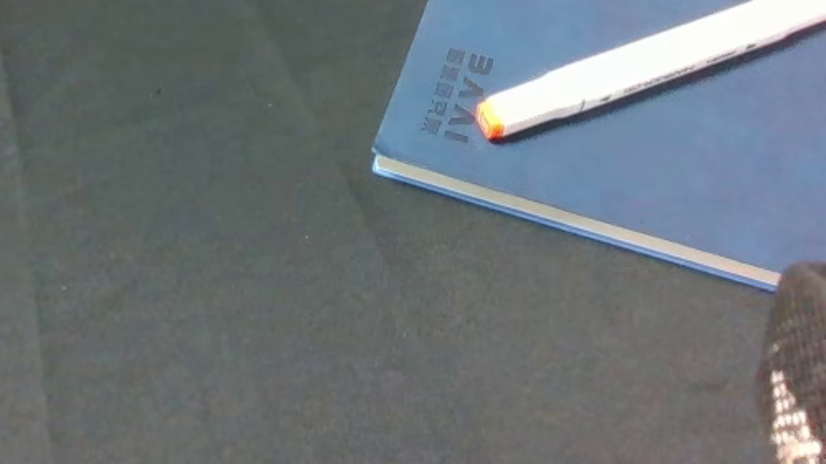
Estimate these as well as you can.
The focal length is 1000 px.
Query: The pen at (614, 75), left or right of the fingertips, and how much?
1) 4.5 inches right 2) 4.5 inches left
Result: 1
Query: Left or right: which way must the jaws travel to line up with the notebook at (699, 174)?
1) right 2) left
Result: 1
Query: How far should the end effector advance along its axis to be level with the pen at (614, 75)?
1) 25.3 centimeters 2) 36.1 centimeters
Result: 1
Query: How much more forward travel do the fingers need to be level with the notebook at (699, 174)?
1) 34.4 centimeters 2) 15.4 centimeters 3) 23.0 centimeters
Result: 3
